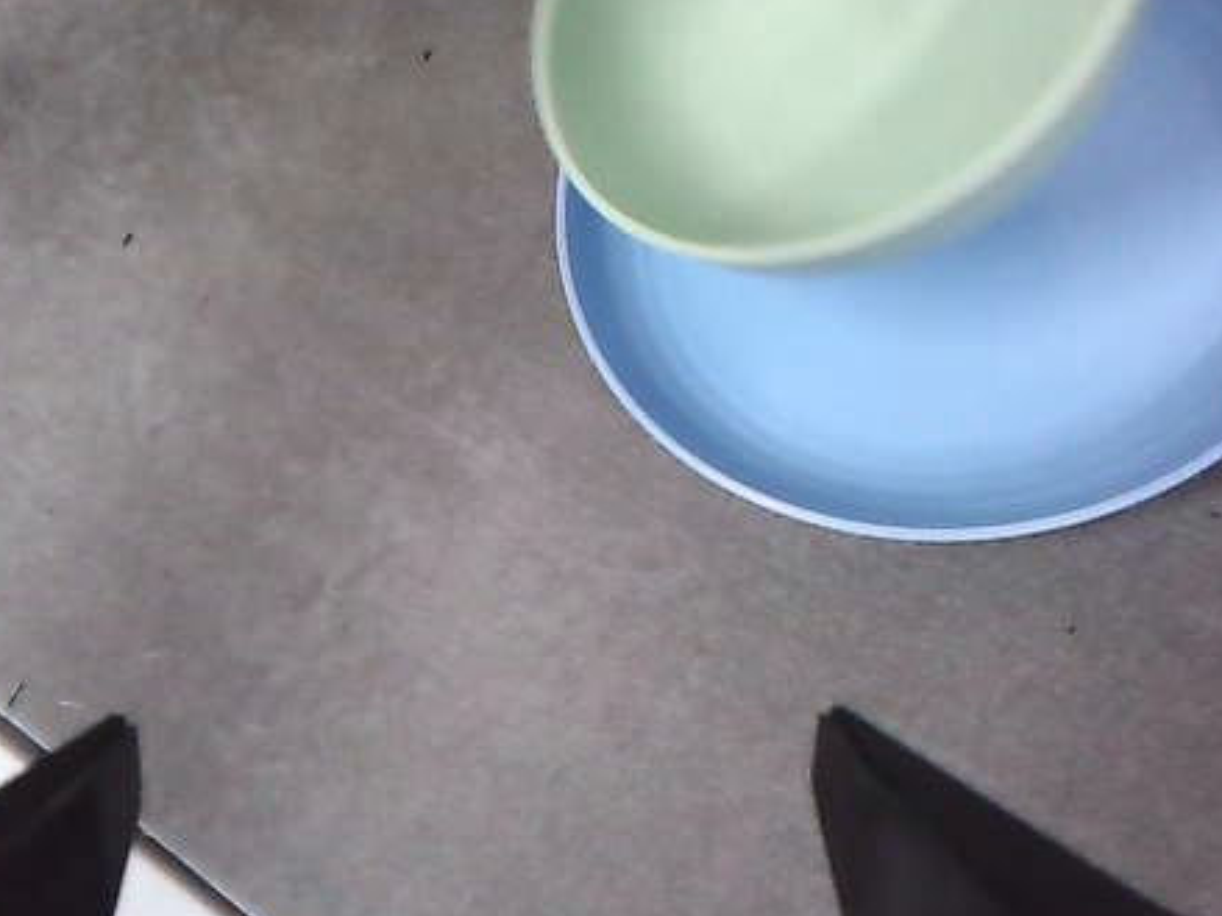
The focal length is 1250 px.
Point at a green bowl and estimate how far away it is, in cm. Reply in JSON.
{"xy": [816, 40], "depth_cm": 32.5}
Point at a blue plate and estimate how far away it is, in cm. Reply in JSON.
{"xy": [1025, 374], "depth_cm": 32.3}
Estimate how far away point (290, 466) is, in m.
0.391
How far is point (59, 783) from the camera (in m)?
0.105
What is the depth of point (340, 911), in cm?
34.4
